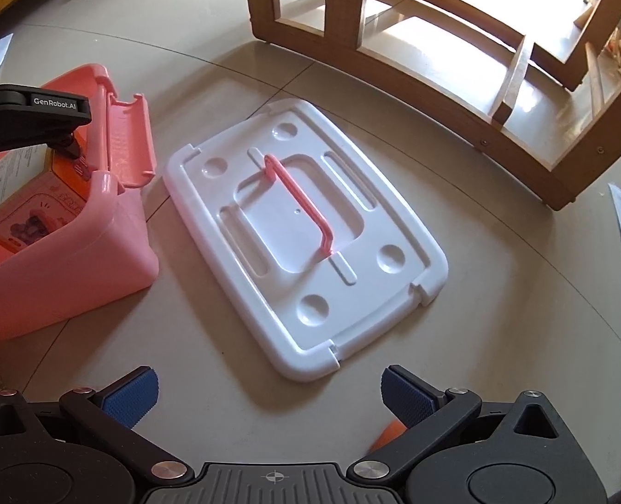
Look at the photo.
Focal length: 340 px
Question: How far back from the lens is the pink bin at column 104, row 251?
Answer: 213 mm.

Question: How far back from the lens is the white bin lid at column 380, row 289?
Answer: 306 mm.

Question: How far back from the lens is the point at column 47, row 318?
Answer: 265 mm.

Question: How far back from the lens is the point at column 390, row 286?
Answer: 307 mm.

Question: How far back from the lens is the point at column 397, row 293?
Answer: 305 mm.

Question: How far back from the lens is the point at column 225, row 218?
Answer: 326 mm.

